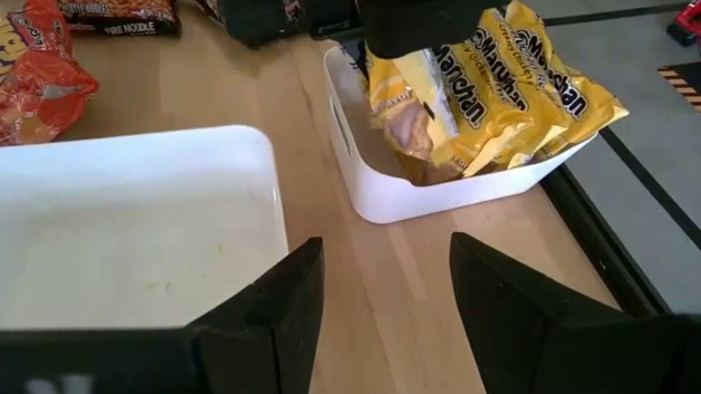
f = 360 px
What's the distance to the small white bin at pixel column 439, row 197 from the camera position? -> 28.4 centimeters
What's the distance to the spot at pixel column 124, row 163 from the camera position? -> 25.5 centimeters
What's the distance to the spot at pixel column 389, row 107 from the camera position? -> 23.4 centimeters
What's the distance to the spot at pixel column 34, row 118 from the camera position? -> 28.6 centimeters
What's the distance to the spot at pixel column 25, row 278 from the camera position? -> 24.9 centimeters
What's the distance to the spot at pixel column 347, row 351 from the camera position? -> 24.6 centimeters
